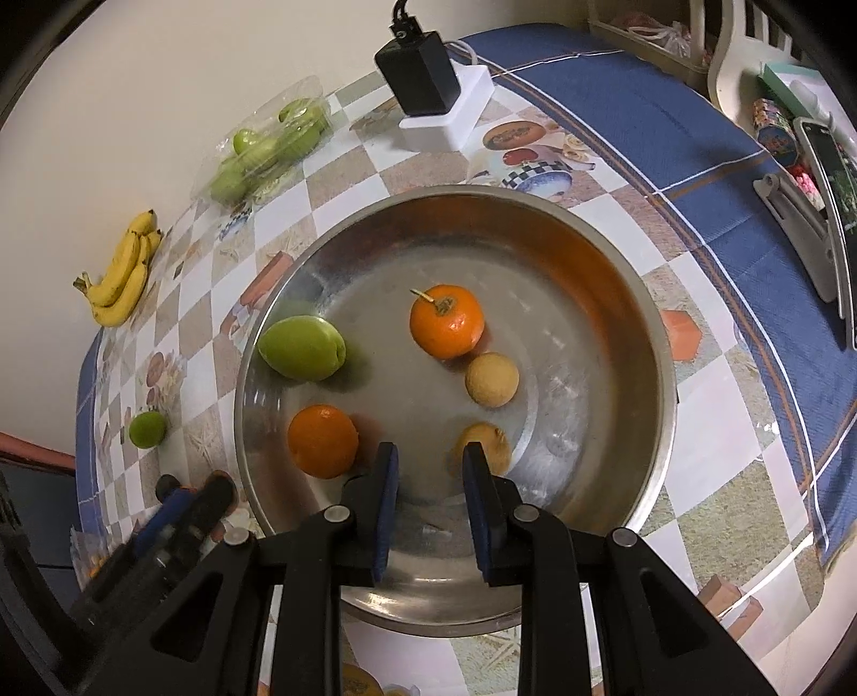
Operator: If you crop this photo from the top edge downward, is the small tan round fruit located at (492, 375) the last of the two to be cut away, compared with the white block located at (427, 134)?
Robot: yes
Operator: Scanning the photo from top to bottom, do you reach the white block located at (427, 134) before the small tan round fruit located at (492, 375)?
Robot: yes
